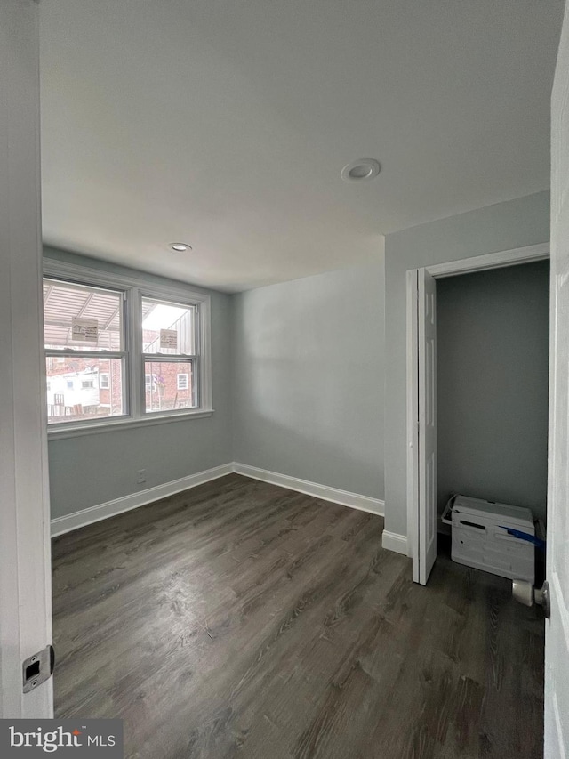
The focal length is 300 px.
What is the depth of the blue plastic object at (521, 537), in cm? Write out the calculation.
Opposite edges: (500, 526), (545, 546)
Real span ≈ 32.2 cm
Apparent span = √((545 − 500)² + (546 − 526)²) = 49 px
Distance from the camera = focal length × real span / apparent span = 300 × 32.2 / 49 = 197.1 cm
